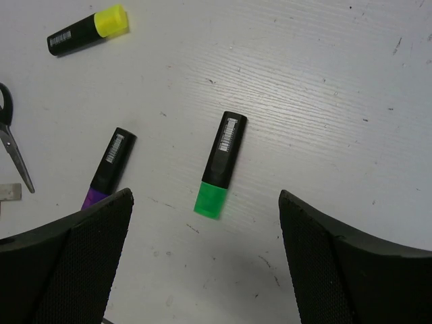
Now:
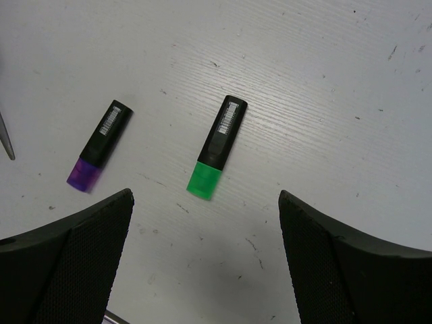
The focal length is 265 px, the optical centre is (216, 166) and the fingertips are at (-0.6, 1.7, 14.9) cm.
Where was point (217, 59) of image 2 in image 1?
[212, 75]
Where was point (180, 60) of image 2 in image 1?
[176, 81]
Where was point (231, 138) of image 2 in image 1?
[234, 154]
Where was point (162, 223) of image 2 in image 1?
[174, 245]
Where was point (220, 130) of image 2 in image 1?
[221, 147]
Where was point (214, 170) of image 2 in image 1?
[219, 189]
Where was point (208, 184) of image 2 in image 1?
[214, 204]
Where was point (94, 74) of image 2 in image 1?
[97, 104]
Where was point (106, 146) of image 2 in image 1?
[114, 173]
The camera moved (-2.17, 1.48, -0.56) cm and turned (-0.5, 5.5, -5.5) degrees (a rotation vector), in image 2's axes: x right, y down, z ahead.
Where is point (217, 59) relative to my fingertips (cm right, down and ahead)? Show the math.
Match in image 1: (212, 75)
Lens distortion: small
Corrected for the turn = (212, 75) rotated by (0.5, -5.5, 5.5) degrees = (195, 71)
Shift in x = 195 − 217 = -22 px
Pixels from centre = 195 − 216 = -21 px
Depth = (focal length × move right − pixels from centre × move ahead) / shift = (265 × (-2.17) − (-21) × (-0.56)) / (-22) = (-575.05 − 11.76) / (-22) = -586.81 / (-22) = 26.7 cm
Right of the camera = (x − centre x) × depth / focal length = (217 − 216) × 26.7 / 265 = 0.1 cm
Down from the camera = (y − centre y) × depth / focal length = (59 − 166) × 26.7 / 265 = -10.8 cm
Offset = (right, down, depth) − fingertips = (0.1, -10.8, 26.7) − (-0.6, 1.7, 14.9) = (0.7, -12.5, 11.8) cm
Between the fingers? no
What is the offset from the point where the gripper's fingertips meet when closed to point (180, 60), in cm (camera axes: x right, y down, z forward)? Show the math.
Match in image 1: (176, 81)
Lens distortion: small
Corrected for the turn = (176, 81) rotated by (0.5, -5.5, 5.5) degrees = (158, 72)
Shift in x = 158 − 180 = -22 px
Pixels from centre = 158 − 216 = -58 px
Depth = (focal length × move right − pixels from centre × move ahead) / shift = (265 × (-2.17) − (-58) × (-0.56)) / (-22) = (-575.05 − 32.48) / (-22) = -607.53 / (-22) = 27.6 cm
Right of the camera = (x − centre x) × depth / focal length = (180 − 216) × 27.6 / 265 = -3.7 cm
Down from the camera = (y − centre y) × depth / focal length = (60 − 166) × 27.6 / 265 = -11.0 cm
Offset = (right, down, depth) − fingertips = (-3.7, -11.0, 27.6) − (-0.6, 1.7, 14.9) = (-3.1, -12.7, 12.7) cm
Between the fingers? no
